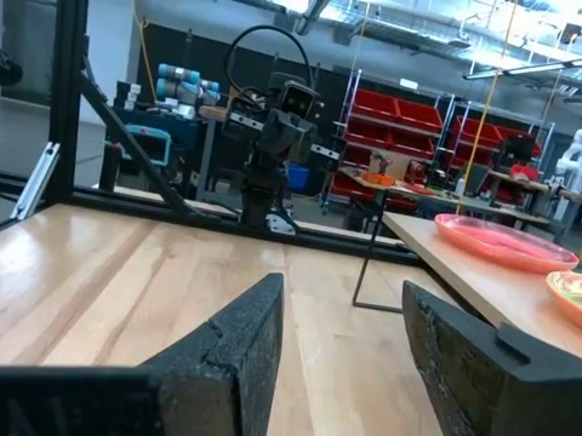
**Question:** Give me the range from the camera to point x=424, y=33.
(A) 4.600 metres
(B) 2.381 metres
(C) 1.233 metres
**Answer:** A

**Question:** Camera distance of point x=252, y=252?
(A) 1.052 metres
(B) 0.671 metres
**Answer:** B

**Question:** depth of point x=130, y=280
(A) 0.259 metres
(B) 1.758 metres
(C) 0.929 metres
(D) 0.491 metres
**Answer:** D

**Question:** How far is point x=33, y=300 from where the picture was taken?
(A) 0.406 metres
(B) 0.670 metres
(C) 1.107 metres
(D) 0.246 metres
**Answer:** A

**Question:** Depth estimate for point x=304, y=284, please.
(A) 1.102 metres
(B) 0.170 metres
(C) 0.591 metres
(D) 0.317 metres
**Answer:** C

